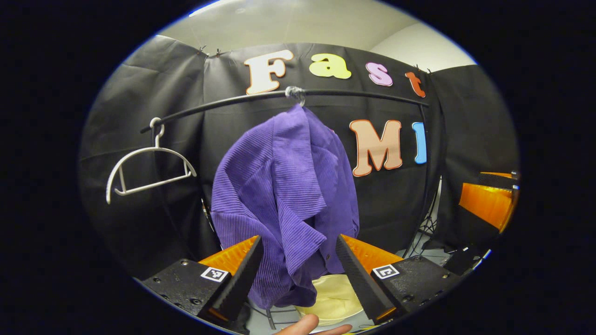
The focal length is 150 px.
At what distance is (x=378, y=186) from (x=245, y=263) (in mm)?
754

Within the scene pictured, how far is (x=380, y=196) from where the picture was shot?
2.261ft

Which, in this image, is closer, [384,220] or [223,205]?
[223,205]

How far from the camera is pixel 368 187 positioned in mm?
681

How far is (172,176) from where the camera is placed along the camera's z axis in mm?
422

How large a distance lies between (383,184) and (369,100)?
510mm

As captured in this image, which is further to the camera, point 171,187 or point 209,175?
point 209,175

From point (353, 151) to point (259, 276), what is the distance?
2.136 feet

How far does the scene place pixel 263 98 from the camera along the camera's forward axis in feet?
0.900

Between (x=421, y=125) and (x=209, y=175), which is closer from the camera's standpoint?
(x=209, y=175)

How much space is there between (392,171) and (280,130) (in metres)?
0.714

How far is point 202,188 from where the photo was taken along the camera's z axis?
57.6 cm

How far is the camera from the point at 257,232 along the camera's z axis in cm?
16.2

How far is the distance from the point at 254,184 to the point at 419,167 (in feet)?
3.166

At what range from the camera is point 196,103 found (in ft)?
1.722

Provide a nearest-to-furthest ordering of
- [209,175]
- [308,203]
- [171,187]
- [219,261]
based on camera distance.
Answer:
[219,261], [308,203], [171,187], [209,175]

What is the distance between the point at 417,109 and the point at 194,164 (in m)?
1.344

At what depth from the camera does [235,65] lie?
59.2cm

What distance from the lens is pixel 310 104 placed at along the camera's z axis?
0.623 metres

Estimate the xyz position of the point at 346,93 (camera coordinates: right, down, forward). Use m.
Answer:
(0.117, -0.213, 0.305)

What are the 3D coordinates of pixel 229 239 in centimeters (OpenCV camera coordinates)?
(-8.3, 9.6, 14.8)

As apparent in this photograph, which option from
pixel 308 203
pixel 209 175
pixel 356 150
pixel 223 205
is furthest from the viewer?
pixel 356 150

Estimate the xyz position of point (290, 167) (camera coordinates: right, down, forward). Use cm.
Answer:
(-1.0, -0.4, 20.4)
